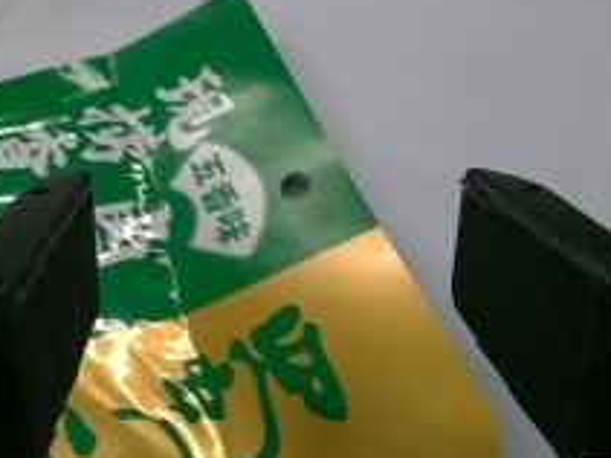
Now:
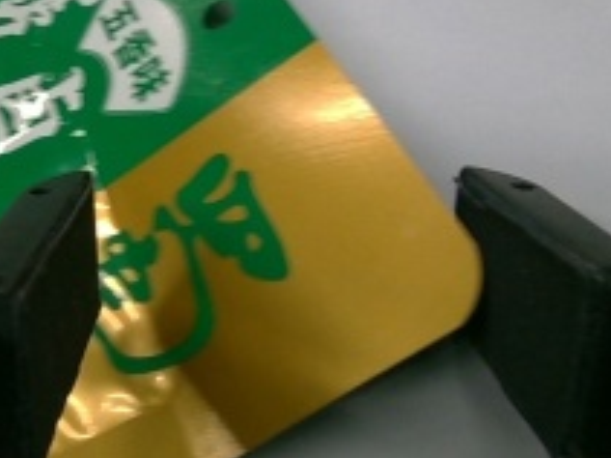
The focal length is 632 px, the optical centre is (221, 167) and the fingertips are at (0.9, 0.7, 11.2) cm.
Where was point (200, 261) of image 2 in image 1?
[270, 393]
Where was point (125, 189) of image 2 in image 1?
[206, 319]
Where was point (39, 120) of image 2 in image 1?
[128, 242]
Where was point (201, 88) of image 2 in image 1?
[278, 245]
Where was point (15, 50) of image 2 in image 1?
[113, 176]
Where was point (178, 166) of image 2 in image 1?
[254, 308]
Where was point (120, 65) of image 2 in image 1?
[207, 209]
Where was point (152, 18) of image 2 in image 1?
[237, 175]
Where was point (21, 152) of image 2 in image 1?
[113, 268]
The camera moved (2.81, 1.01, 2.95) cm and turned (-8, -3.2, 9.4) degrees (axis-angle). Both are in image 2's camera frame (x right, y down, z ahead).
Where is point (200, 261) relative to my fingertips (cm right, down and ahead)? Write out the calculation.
Match in image 1: (270, 393)
Lens distortion: small
Corrected for the turn = (270, 393) rotated by (8, 3.2, -9.4) degrees = (331, 286)
Shift in x = 331 - 200 = 131 px
Pixels from centre = 331 - 221 = 110 px
Depth = (focal length × move right - pixels from centre × move ahead) / shift = (632 × 2.81 - 110 × 2.95) / 131 = (1775.92 - 324.5) / 131 = 1451.42 / 131 = 11.1 cm
Right of the camera = (x - centre x) × depth / focal length = (200 - 221) × 11.1 / 632 = -0.4 cm
Down from the camera = (y - centre y) × depth / focal length = (261 - 167) × 11.1 / 632 = 1.7 cm
From the fingertips = (right, down, depth) - fingertips = (-0.4, 1.7, 11.1) - (0.9, 0.7, 11.2) = (-1.3, 1.0, -0.1) cm
Would closing now pinch that exact spot? yes
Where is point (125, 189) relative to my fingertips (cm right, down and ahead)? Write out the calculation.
Match in image 1: (206, 319)
Lens distortion: small
Corrected for the turn = (206, 319) rotated by (8, 3.2, -9.4) degrees = (258, 226)
Shift in x = 258 - 125 = 133 px
Pixels from centre = 258 - 221 = 37 px
Depth = (focal length × move right - pixels from centre × move ahead) / shift = (632 × 2.81 - 37 × 2.95) / 133 = (1775.92 - 109.15) / 133 = 1666.77 / 133 = 12.5 cm
Right of the camera = (x - centre x) × depth / focal length = (125 - 221) × 12.5 / 632 = -1.9 cm
Down from the camera = (y - centre y) × depth / focal length = (189 - 167) × 12.5 / 632 = 0.4 cm
From the fingertips = (right, down, depth) - fingertips = (-1.9, 0.4, 12.5) - (0.9, 0.7, 11.2) = (-2.8, -0.3, 1.3) cm
Would closing now pinch that exact spot? maybe
